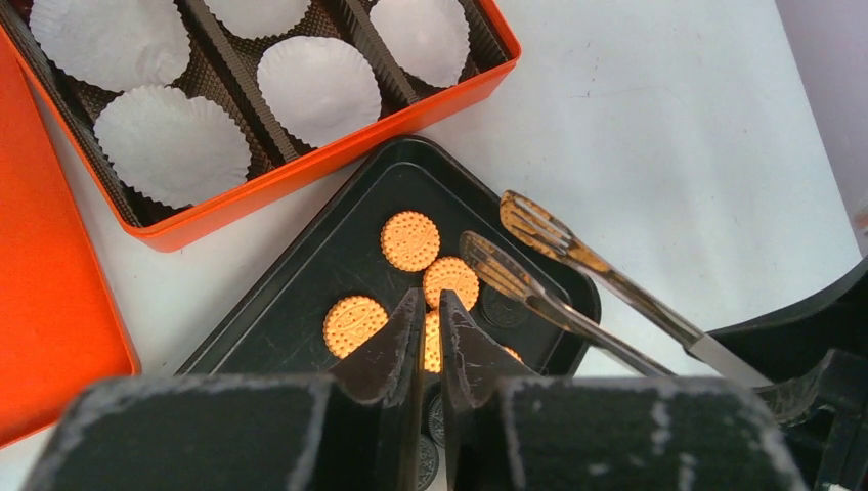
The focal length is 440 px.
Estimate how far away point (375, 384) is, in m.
0.073
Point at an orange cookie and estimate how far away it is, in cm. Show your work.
Position in the image: (407, 235)
Edge pixels: (388, 219), (431, 262)
Apparent size = sqrt((431 - 388)^2 + (262 - 219)^2) = 61 px
Actual size: about 4.8 cm
Depth = focal length * actual size / apparent size = 440 * 4.8 / 61 = 34.6 cm
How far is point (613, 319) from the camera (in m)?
0.415
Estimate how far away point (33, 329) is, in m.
0.270
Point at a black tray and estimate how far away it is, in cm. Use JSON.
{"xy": [333, 265], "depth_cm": 33.9}
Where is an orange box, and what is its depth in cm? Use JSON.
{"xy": [176, 230], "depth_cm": 27.1}
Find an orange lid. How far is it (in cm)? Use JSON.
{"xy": [64, 347], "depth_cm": 27.4}
